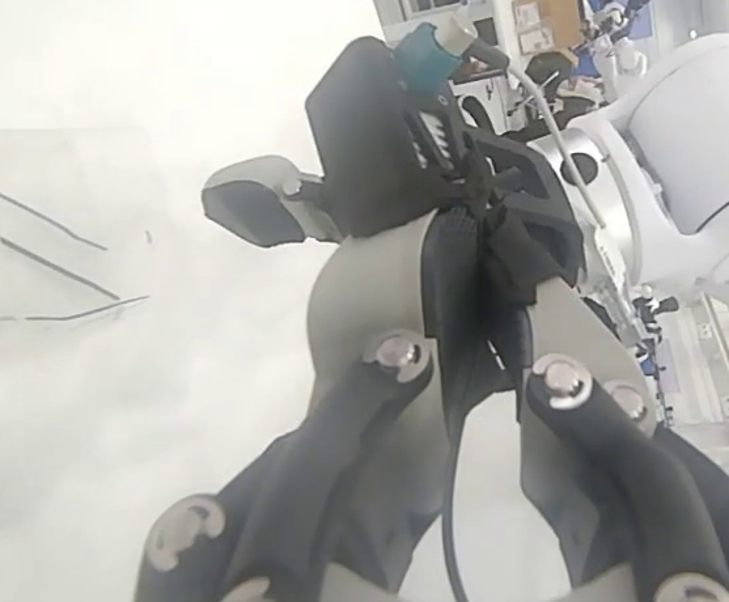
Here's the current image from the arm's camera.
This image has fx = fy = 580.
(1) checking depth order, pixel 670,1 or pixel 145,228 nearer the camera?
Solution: pixel 145,228
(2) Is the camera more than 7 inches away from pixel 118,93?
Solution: yes
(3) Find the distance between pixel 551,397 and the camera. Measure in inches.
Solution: 3.4 inches
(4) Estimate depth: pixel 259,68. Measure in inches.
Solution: 19.9 inches
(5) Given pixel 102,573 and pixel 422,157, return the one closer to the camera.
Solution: pixel 422,157
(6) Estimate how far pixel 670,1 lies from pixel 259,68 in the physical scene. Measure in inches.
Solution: 258.4 inches
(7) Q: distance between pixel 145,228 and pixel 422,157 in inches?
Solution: 10.9 inches
